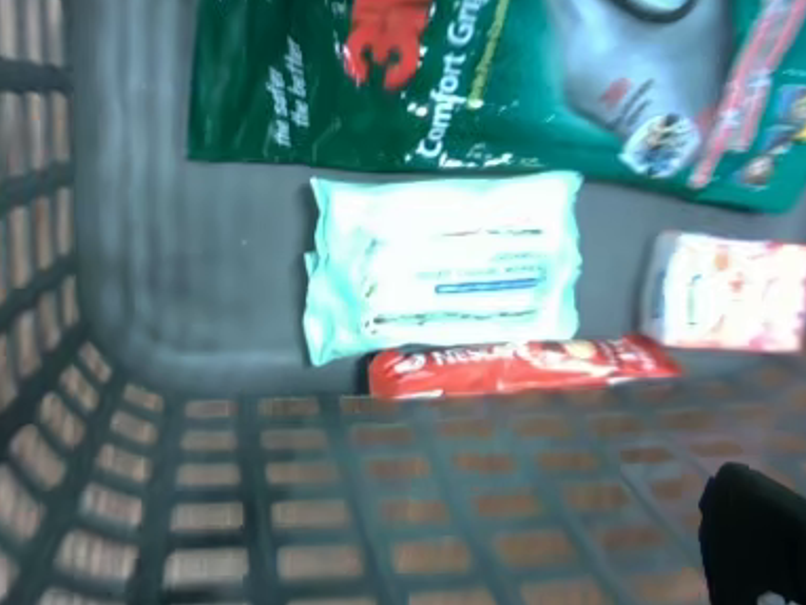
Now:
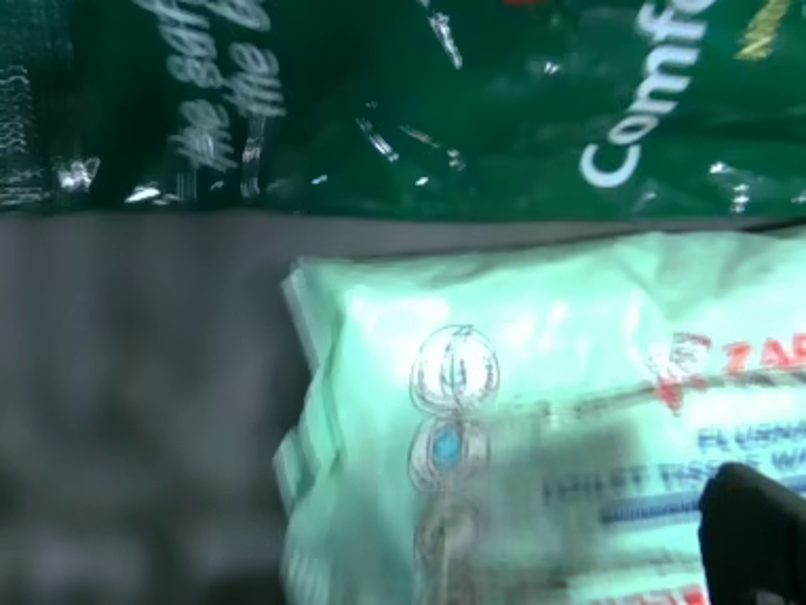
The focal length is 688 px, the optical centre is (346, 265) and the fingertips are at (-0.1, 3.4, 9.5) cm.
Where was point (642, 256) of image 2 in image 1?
[447, 184]
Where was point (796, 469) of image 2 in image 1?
[515, 273]
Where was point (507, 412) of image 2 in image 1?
[396, 240]
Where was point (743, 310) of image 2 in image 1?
[489, 205]
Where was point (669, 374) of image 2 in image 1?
[458, 229]
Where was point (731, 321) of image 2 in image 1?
[484, 209]
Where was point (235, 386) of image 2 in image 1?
[284, 239]
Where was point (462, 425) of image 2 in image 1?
[376, 245]
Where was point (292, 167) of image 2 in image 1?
[311, 146]
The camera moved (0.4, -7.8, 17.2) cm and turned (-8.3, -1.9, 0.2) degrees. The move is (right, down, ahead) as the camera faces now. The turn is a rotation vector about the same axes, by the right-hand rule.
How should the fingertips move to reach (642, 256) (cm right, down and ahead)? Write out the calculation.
In image 1: (447, 184)
Lens distortion: small
Without the rotation = (447, 184) rotated by (8.3, 1.9, -0.2) degrees = (473, 79)
Shift in y = 79 - 256 = -177 px
Pixels from centre = 79 - 265 = -186 px
Depth = (focal length * move down - pixels from centre * move ahead) / shift = (688 * (-7.8) - (-186) * 17.2) / (-177) = (-5366.4 - (-3199.2)) / (-177) = -2167.2 / (-177) = 12.2 cm
Right of the camera = (x - centre x) * depth / focal length = (642 - 346) * 12.2 / 688 = 5.2 cm
Down from the camera = (y - centre y) * depth / focal length = (256 - 265) * 12.2 / 688 = -0.2 cm
Offset = (right, down, depth) - fingertips = (5.2, -0.2, 12.2) - (-0.1, 3.4, 9.5) = (5.3, -3.6, 2.7) cm
Between the fingers? no
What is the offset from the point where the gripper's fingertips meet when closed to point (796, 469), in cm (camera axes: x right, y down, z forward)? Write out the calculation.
In image 1: (515, 273)
Lens distortion: small
Without the rotation = (515, 273) rotated by (8.3, 1.9, -0.2) degrees = (541, 172)
Shift in y = 172 - 469 = -297 px
Pixels from centre = 172 - 265 = -93 px
Depth = (focal length * move down - pixels from centre * move ahead) / shift = (688 * (-7.8) - (-93) * 17.2) / (-297) = (-5366.4 - (-1599.6)) / (-297) = -3766.8 / (-297) = 12.7 cm
Right of the camera = (x - centre x) * depth / focal length = (796 - 346) * 12.7 / 688 = 8.3 cm
Down from the camera = (y - centre y) * depth / focal length = (469 - 265) * 12.7 / 688 = 3.8 cm
Offset = (right, down, depth) - fingertips = (8.3, 3.8, 12.7) - (-0.1, 3.4, 9.5) = (8.4, 0.4, 3.2) cm
Between the fingers? no
